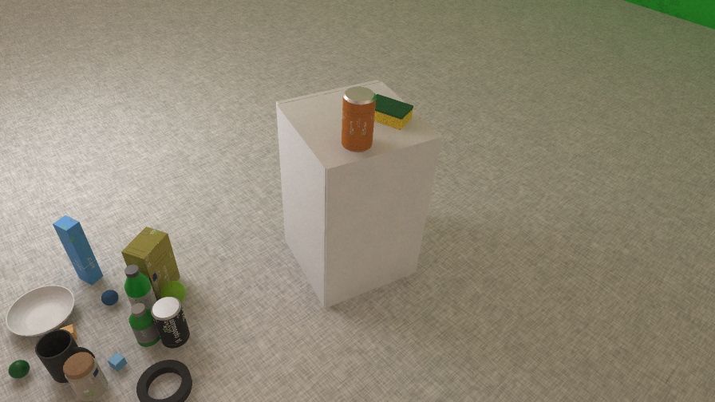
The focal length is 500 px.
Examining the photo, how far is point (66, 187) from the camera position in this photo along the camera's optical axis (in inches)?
63.25

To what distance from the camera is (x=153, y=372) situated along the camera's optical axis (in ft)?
3.68

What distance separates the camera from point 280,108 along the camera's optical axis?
1.16 metres

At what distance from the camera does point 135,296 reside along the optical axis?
117.2 centimetres

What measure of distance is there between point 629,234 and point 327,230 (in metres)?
1.03

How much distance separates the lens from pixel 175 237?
146.6 centimetres

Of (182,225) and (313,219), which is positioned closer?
(313,219)

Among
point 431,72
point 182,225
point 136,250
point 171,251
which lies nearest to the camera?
point 136,250

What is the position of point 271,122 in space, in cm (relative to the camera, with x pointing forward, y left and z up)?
(194.6, 33.5, 30.7)

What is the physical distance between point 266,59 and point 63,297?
144.2 cm

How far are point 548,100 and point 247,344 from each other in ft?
5.49

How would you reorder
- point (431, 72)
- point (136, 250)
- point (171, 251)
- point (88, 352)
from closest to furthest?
point (88, 352)
point (136, 250)
point (171, 251)
point (431, 72)

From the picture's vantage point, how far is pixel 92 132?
72.40 inches

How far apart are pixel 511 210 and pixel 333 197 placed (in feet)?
2.62

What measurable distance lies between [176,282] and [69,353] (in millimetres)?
281

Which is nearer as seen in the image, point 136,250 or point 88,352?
point 88,352

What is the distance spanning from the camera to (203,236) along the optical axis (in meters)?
1.47

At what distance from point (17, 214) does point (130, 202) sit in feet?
1.05

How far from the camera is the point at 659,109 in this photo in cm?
217.4

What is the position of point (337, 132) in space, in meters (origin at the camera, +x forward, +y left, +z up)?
(1.097, 0.045, 0.150)

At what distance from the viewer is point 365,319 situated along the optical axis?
4.216ft

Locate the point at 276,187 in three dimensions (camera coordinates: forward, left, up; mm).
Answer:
(1659, 269, 46)
